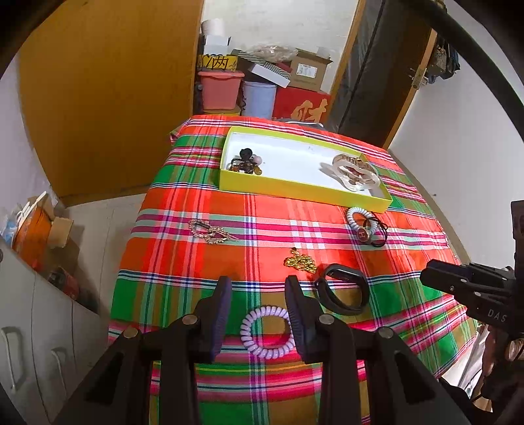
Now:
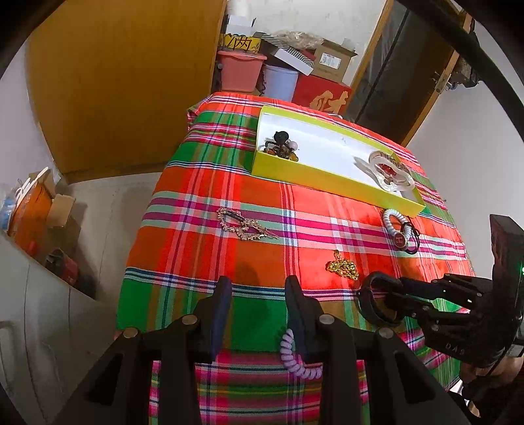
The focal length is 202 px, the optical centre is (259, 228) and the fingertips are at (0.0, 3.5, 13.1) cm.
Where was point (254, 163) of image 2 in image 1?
[220, 179]
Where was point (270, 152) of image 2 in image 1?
[234, 169]
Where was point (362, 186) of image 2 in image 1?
[324, 189]
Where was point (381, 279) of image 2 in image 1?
[337, 270]
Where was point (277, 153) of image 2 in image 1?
[242, 168]
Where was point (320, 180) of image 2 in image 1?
[281, 188]
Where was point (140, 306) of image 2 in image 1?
[129, 299]
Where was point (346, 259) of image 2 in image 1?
[304, 255]
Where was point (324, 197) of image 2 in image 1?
[286, 203]
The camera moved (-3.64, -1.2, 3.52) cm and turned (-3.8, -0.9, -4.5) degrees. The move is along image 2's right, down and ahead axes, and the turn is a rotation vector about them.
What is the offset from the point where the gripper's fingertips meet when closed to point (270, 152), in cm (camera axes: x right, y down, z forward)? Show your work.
Same point in image 1: (234, 169)
Lens distortion: small
With the camera's turn undone = (234, 169) rotated by (3.8, 0.9, 4.5) degrees = (242, 153)
Disparity in x = 242 − 270 = -28 px
Pixels from centre = 242 − 259 = -17 px
Depth = (focal length × move right − pixels from centre × move ahead) / disparity = (202 × (-3.64) − (-17) × 3.52) / (-28) = (-735.28 − (-59.84)) / (-28) = -675.44 / (-28) = 24.1 cm
Right of the camera ≈ 1.3 cm
Down from the camera ≈ -9.5 cm
Offset = (right, down, depth) − fingertips = (1.3, -9.5, 24.1) − (0.0, 3.5, 13.1) = (1.3, -13.0, 11.0) cm
Between the fingers? no
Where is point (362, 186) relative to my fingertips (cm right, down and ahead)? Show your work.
Same point in image 1: (324, 189)
Lens distortion: too large to triangulate
Depth by eye ≈ 22.7 cm
Right of the camera ≈ 12.9 cm
Down from the camera ≈ -5.2 cm
Offset = (right, down, depth) − fingertips = (12.9, -5.2, 22.7) − (0.0, 3.5, 13.1) = (12.9, -8.7, 9.6) cm
Between the fingers? no
